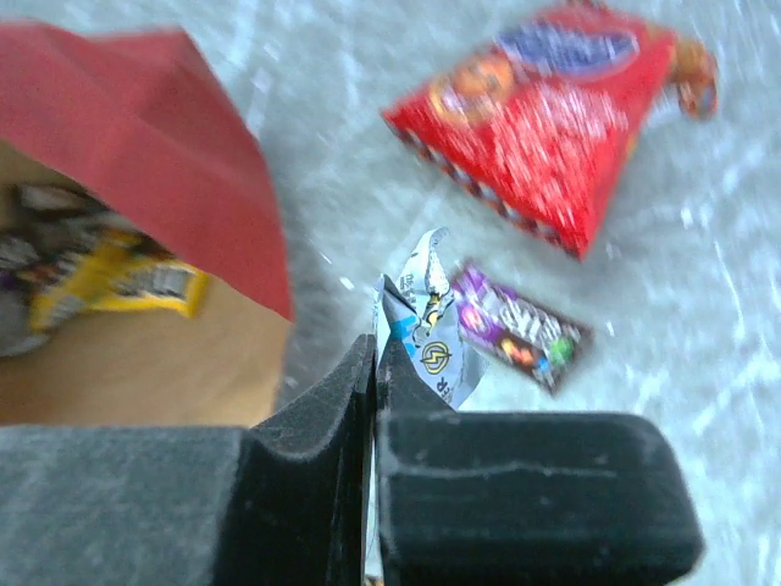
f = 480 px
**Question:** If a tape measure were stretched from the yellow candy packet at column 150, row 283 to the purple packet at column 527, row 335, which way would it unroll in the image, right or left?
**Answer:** Right

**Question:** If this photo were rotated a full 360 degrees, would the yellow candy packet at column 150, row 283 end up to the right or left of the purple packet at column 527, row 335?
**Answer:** Left

